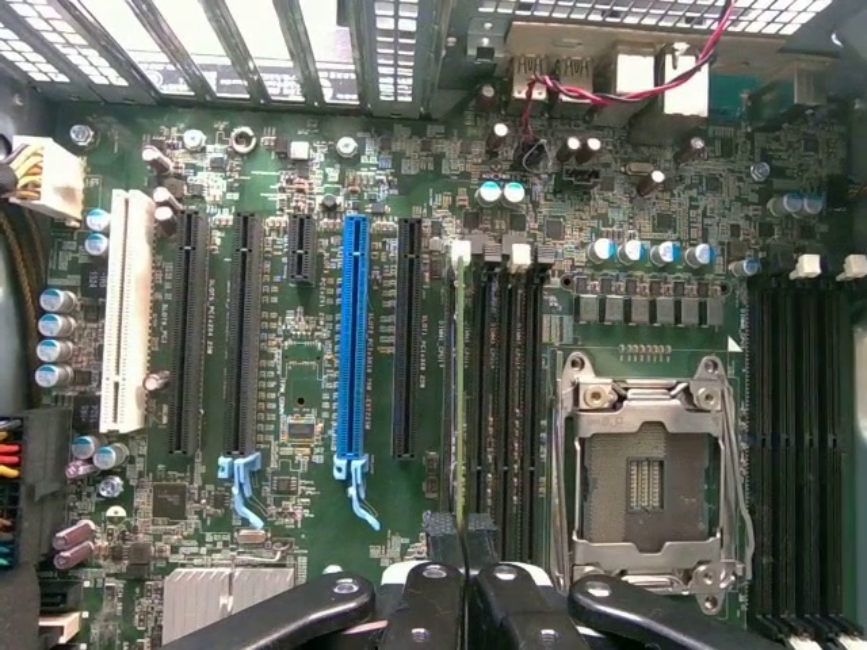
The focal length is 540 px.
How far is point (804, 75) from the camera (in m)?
0.199
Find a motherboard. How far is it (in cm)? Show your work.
Pixel: (356, 310)
Opposite edges: (41, 377), (749, 384)
Apparent size = √((749 - 41)² + (384 - 377)²) = 708 px
True size ≈ 27.1 cm
Distance = focal length × true size / apparent size = 540 × 27.1 / 708 = 20.7 cm
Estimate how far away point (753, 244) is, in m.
0.220
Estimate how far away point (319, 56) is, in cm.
17.1
